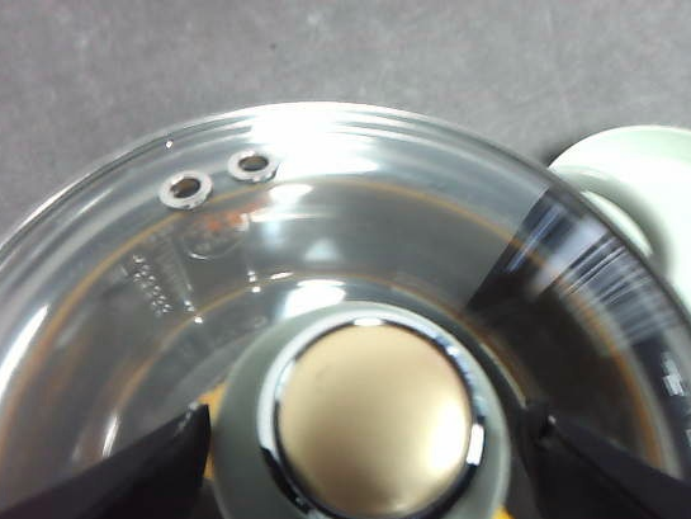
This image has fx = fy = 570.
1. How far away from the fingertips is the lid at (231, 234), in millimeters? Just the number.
111
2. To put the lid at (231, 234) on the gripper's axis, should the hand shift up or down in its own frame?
up
